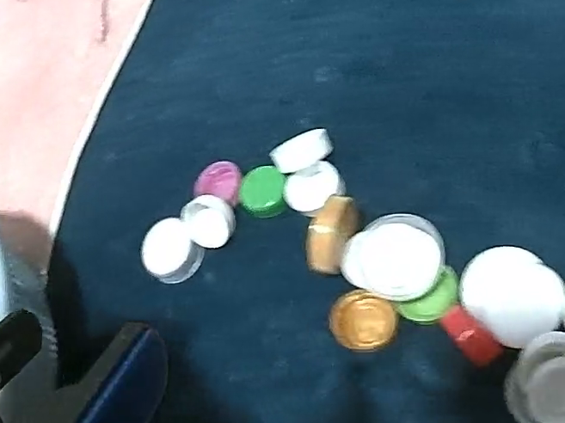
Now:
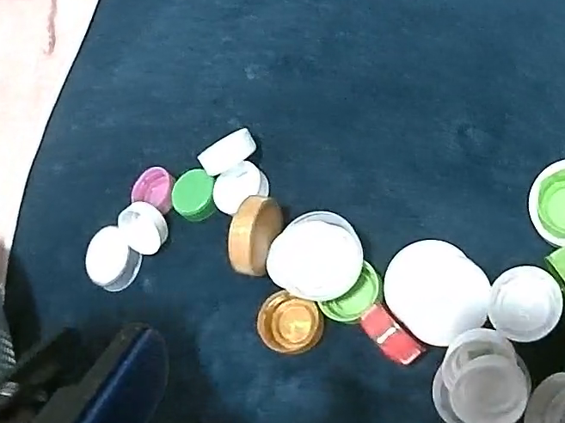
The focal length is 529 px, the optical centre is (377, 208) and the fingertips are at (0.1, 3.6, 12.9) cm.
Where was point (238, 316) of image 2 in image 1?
[308, 313]
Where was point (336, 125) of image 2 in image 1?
[410, 130]
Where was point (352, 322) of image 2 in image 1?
[429, 323]
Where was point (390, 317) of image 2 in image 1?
[468, 319]
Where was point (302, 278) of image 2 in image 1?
[379, 278]
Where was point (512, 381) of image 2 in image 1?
out of view
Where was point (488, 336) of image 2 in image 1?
[563, 339]
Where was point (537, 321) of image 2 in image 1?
out of view
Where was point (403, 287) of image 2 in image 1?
[479, 290]
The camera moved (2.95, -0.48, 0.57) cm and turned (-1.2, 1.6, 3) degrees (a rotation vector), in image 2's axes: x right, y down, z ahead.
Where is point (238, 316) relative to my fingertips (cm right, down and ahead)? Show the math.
In image 1: (308, 313)
Lens distortion: small
Corrected for the turn = (308, 313) rotated by (1.2, -1.6, -3) degrees = (299, 306)
Shift in x = 299 - 238 = 61 px
Pixels from centre = 299 - 377 = -78 px
Depth = (focal length * move right - pixels from centre * move ahead) / shift = (529 * 2.95 - (-78) * 0.57) / 61 = (1560.55 - (-44.46)) / 61 = 1605.01 / 61 = 26.3 cm
Right of the camera ≈ -7.2 cm
Down from the camera ≈ 5.6 cm
Offset = (right, down, depth) - fingertips = (-7.2, 5.6, 26.3) - (0.1, 3.6, 12.9) = (-7.3, 2.0, 13.4) cm
Between the fingers? no
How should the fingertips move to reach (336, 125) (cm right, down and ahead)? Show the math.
In image 1: (410, 130)
Lens distortion: small
Corrected for the turn = (410, 130) rotated by (1.2, -1.6, -3) degrees = (391, 118)
Shift in x = 391 - 336 = 55 px
Pixels from centre = 391 - 377 = 14 px
Depth = (focal length * move right - pixels from centre * move ahead) / shift = (529 * 2.95 - 14 * 0.57) / 55 = (1560.55 - 7.98) / 55 = 1552.57 / 55 = 28.2 cm
Right of the camera = (x - centre x) * depth / focal length = (336 - 377) * 28.2 / 529 = -2.2 cm
Down from the camera = (y - centre y) * depth / focal length = (125 - 208) * 28.2 / 529 = -4.4 cm
Offset = (right, down, depth) - fingertips = (-2.2, -4.4, 28.2) - (0.1, 3.6, 12.9) = (-2.3, -8.0, 15.3) cm
Between the fingers? no
